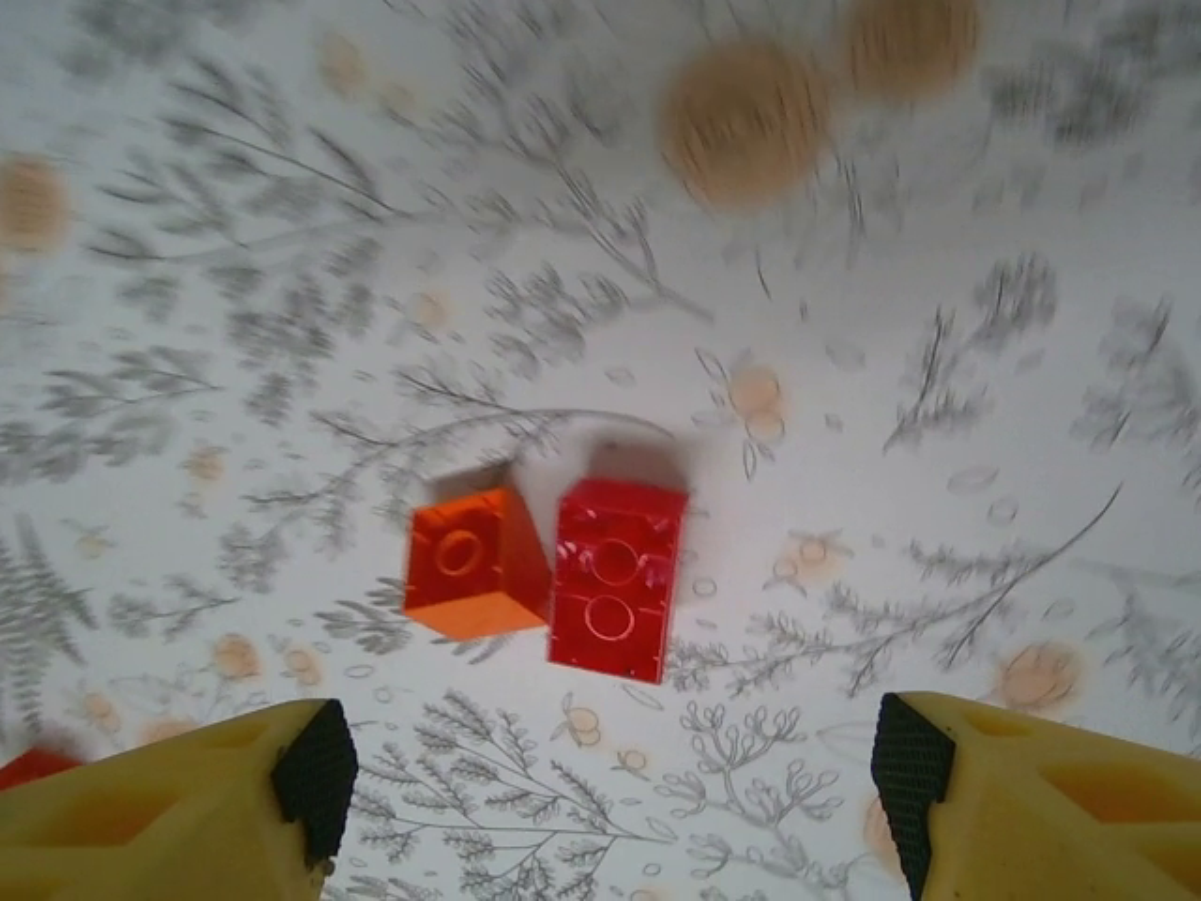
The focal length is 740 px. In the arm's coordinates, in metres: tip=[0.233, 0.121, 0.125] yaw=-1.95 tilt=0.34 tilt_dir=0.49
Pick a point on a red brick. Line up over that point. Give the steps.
Red brick: pixel (616, 577)
Going straight down, the gripper lands at: (716, 491)
Offset right in the picture: about -0.022 m
Offset up in the picture: about -0.017 m
Picture right, in the arm's axes = (cos(yaw), sin(yaw)) = (cos(-1.95), sin(-1.95)) = (-0.370, -0.929)
Picture up, in the arm's axes = (-sin(yaw), cos(yaw)) = (0.929, -0.370)
Move = offset right * picture right + offset up * picture up = -0.022 * (-0.370, -0.929) + (-0.017) * (0.929, -0.370) = (-0.008, 0.027) m
Target = tip + move = (0.233, 0.121) + (-0.008, 0.027) = (0.225, 0.148) m
Distance to move = sqrt((-0.008)^2 + 0.027^2) = 0.028 m
Lined up before the move (within 0.02 m)? 0.028 >= 0.02, so no
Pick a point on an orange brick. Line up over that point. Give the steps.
Orange brick: pixel (473, 560)
Going straight down, the gripper lands at: (716, 491)
Offset right in the picture: about -0.061 m
Offset up in the picture: about -0.016 m
Picture right, in the arm's axes = (cos(yaw), sin(yaw)) = (cos(-1.95), sin(-1.95)) = (-0.370, -0.929)
Picture up, in the arm's axes = (-sin(yaw), cos(yaw)) = (0.929, -0.370)
Move = offset right * picture right + offset up * picture up = -0.061 * (-0.370, -0.929) + (-0.016) * (0.929, -0.370) = (0.008, 0.063) m
Target = tip + move = (0.233, 0.121) + (0.008, 0.063) = (0.241, 0.184) m
Distance to move = sqrt(0.008^2 + 0.063^2) = 0.064 m
Lined up before the move (within 0.02 m)? 0.064 >= 0.02, so no
